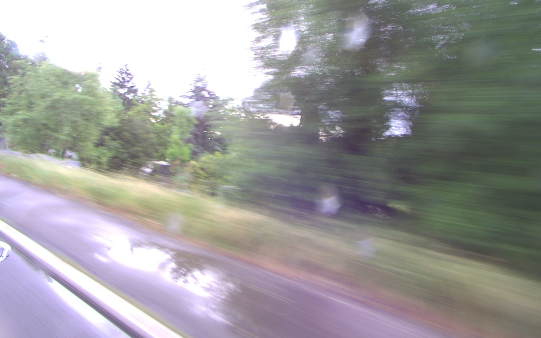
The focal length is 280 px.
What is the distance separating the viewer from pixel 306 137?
17.1 feet

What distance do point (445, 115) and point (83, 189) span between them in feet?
24.3

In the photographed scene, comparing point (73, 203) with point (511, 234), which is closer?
point (511, 234)

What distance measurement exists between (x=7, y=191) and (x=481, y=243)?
11.0 metres

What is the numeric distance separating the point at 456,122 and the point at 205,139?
96.4ft

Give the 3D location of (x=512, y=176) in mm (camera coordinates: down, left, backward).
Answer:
(1, -3025, -3494)

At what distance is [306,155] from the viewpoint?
187 inches

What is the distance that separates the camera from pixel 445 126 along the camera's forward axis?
3.44 meters

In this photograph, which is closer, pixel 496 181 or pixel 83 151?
pixel 496 181

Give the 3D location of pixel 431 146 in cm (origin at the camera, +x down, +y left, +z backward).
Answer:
(-34, -191, -332)

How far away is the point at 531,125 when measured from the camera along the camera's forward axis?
3199 millimetres

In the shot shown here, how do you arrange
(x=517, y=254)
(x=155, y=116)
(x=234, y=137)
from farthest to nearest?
(x=155, y=116) → (x=234, y=137) → (x=517, y=254)

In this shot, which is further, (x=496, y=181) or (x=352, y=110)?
(x=352, y=110)

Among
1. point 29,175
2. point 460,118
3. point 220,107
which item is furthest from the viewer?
point 29,175

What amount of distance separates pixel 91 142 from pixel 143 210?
12236 millimetres

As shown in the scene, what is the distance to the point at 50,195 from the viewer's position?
316 inches

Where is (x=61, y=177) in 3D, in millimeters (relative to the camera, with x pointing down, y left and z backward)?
(14, 6438, -8497)

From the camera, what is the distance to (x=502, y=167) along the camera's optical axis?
3543 millimetres

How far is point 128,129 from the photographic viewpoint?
18.3m

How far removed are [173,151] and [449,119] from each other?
2243 centimetres

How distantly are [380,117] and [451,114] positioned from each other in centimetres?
114

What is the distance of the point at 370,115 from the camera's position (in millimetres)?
4503

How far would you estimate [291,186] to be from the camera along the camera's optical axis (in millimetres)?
5092
